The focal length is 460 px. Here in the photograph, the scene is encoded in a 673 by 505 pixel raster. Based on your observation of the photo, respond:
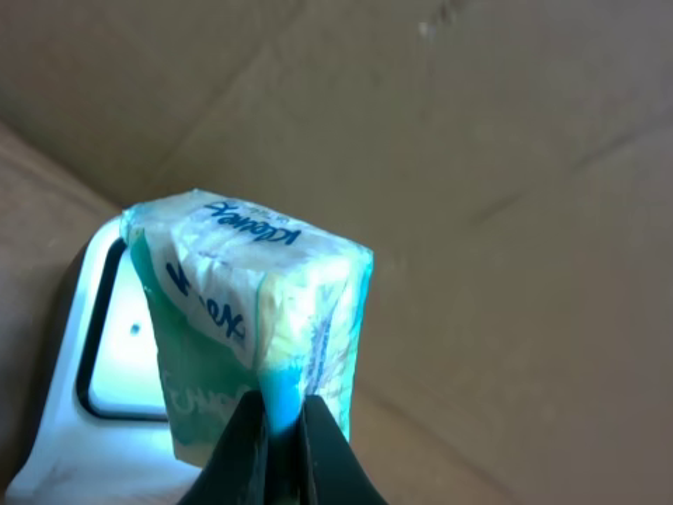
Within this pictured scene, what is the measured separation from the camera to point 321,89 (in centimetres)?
23.0

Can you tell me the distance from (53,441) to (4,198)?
15.3cm

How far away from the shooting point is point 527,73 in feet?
0.681

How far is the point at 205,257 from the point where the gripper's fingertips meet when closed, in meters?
0.039

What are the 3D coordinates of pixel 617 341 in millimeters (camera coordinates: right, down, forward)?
(178, 57, 304)

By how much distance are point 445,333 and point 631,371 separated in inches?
4.78

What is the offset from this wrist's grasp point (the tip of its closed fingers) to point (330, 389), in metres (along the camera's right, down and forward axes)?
(0.007, -0.004, 0.007)

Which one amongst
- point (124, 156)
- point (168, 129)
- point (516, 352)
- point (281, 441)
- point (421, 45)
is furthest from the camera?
point (516, 352)

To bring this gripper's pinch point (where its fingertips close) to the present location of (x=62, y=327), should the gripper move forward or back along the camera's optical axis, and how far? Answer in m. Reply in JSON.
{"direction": "forward", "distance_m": 0.103}

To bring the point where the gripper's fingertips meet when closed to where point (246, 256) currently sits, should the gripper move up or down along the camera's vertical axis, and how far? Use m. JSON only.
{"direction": "up", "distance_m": 0.034}

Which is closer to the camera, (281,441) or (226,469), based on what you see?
(226,469)

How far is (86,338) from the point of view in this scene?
0.598ft

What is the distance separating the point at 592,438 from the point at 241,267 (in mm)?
387

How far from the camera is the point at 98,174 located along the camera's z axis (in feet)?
0.973

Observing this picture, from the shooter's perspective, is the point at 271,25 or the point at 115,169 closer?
the point at 271,25

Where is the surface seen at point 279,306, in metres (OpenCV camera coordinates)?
(-0.011, 0.010, 0.084)

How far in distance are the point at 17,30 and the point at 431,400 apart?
0.390 metres

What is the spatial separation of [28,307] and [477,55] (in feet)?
0.852

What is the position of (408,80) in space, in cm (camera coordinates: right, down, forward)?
(3.4, -8.2, 22.0)

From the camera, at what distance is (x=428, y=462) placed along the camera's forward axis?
15.84 inches

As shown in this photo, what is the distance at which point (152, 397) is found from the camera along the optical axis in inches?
7.68

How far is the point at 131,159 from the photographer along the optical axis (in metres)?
0.285

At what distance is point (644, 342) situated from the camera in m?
0.300

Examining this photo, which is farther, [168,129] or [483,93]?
[168,129]

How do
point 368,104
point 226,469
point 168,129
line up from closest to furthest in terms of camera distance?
point 226,469
point 368,104
point 168,129

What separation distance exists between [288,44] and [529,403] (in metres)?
0.313

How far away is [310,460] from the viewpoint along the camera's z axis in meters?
0.067
